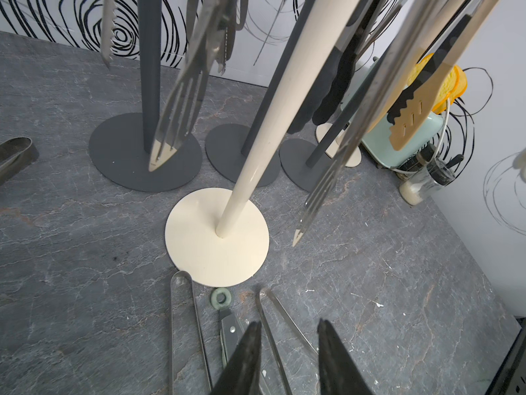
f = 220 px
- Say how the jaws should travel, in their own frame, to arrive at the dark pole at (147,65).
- left by 14.7 centimeters, up by 10.2 centimeters, forward by 20.5 centimeters
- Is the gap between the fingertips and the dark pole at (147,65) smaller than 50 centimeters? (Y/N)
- Y
